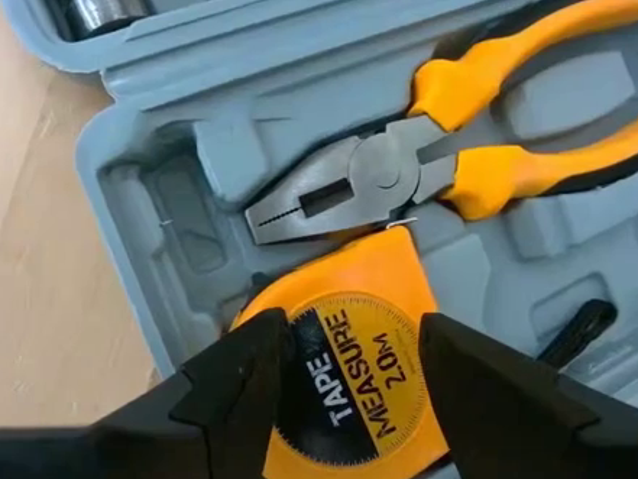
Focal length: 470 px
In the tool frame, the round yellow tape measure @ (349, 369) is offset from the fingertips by 0 centimeters to the left, 0 centimeters down and 1 centimeter back.
